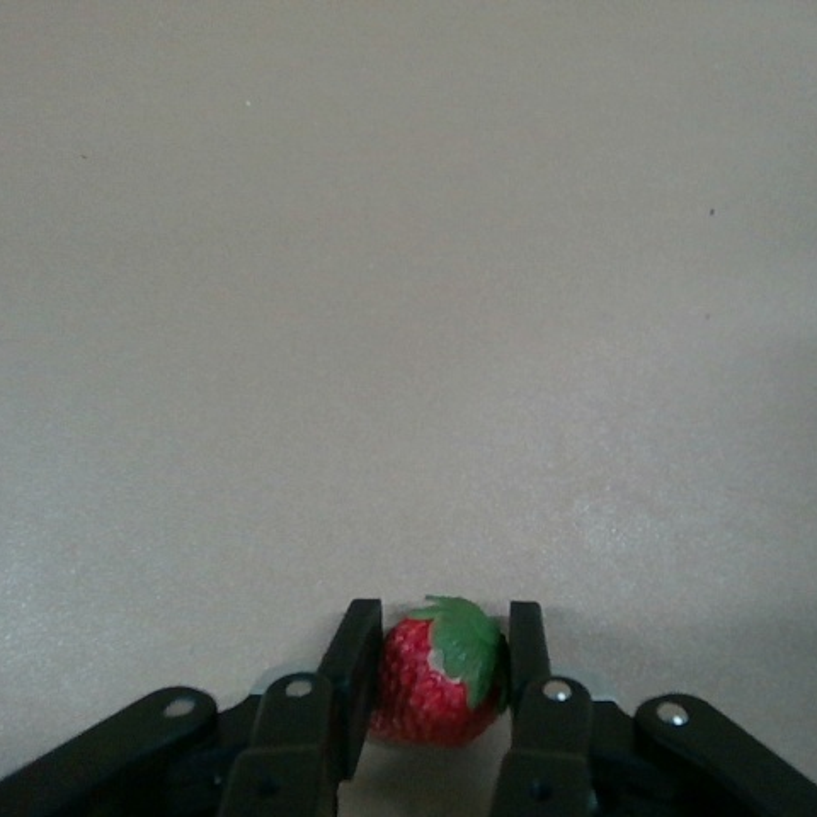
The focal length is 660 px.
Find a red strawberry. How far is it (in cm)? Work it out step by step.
Pixel: (443, 662)
Edge pixels: (433, 743), (451, 597)
Size in the image = √((451 - 433)² + (743 - 597)²) = 147 px
True size ≈ 3.0 cm
Depth = focal length · true size / size in the image = 660 · 3.0 / 147 = 13.5 cm
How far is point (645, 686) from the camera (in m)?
0.162
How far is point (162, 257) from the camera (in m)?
0.189
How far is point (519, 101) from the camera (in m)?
0.220
